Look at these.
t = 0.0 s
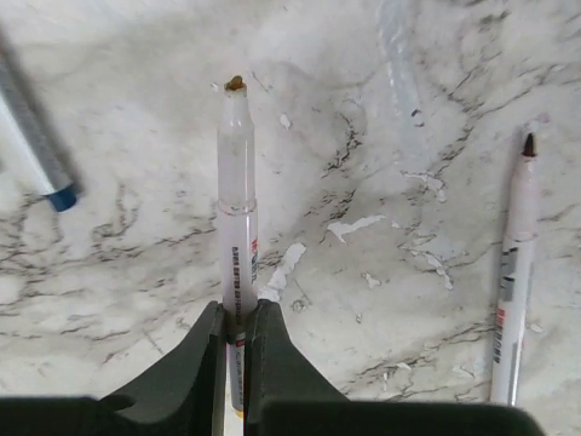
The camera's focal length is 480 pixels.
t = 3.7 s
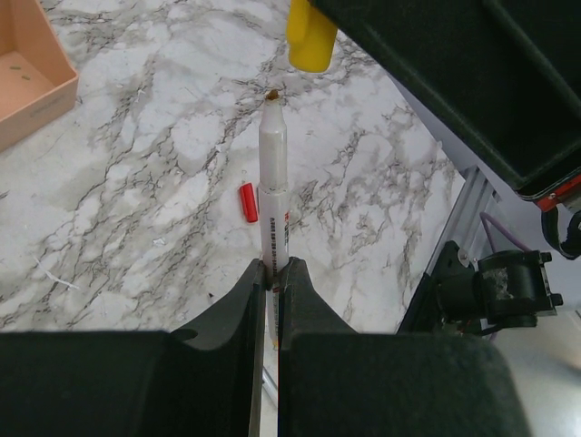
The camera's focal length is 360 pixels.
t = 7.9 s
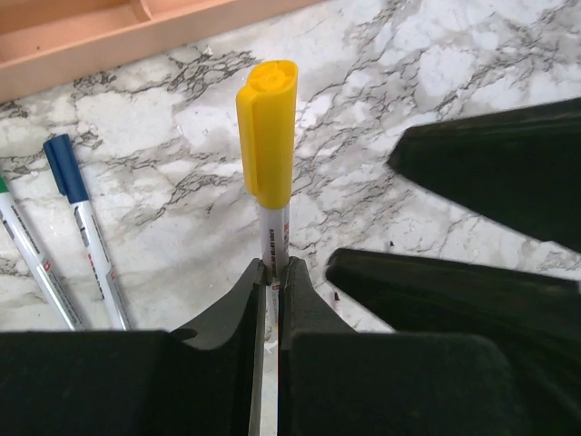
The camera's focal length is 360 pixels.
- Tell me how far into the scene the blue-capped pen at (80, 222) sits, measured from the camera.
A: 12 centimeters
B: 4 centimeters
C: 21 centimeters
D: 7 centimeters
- C
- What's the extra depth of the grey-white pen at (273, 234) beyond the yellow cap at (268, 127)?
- 4 centimeters
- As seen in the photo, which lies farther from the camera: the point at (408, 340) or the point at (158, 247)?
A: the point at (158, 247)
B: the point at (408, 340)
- A
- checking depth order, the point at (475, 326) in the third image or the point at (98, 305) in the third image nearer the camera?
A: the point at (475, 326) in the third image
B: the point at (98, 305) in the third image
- A
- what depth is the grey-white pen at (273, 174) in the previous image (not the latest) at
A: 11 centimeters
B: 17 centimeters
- A
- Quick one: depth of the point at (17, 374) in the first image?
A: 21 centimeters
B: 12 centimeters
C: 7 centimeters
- A
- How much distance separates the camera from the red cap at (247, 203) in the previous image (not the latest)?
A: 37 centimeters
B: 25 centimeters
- A
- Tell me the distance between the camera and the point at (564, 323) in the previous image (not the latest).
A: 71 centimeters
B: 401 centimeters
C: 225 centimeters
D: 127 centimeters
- A
